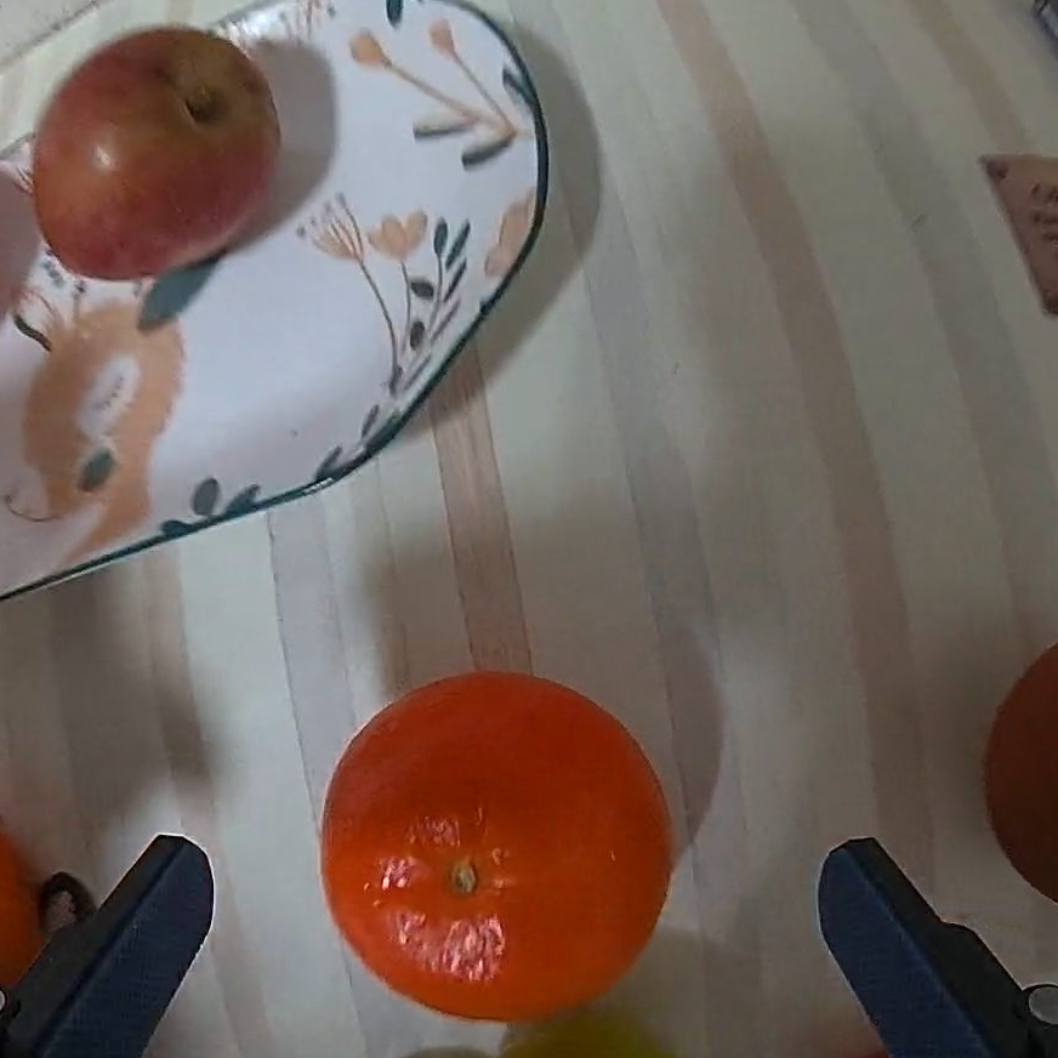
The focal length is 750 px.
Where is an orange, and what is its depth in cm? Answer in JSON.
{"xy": [494, 823], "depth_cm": 11.3}
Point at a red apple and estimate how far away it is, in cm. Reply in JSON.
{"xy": [157, 138], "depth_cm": 12.1}
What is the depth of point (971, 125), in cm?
14.0
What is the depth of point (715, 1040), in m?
0.151
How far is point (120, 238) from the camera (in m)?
0.136
